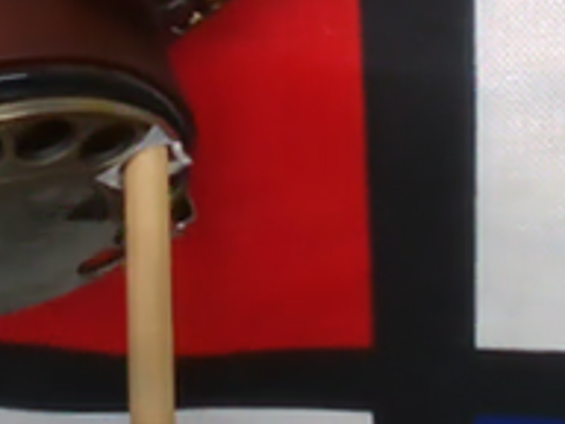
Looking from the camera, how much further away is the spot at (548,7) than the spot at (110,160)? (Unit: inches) 2.4
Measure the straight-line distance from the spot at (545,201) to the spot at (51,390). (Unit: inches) 5.9
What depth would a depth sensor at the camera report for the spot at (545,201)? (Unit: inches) 13.4
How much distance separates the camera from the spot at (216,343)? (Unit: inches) 14.6
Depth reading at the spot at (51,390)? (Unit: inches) 15.2
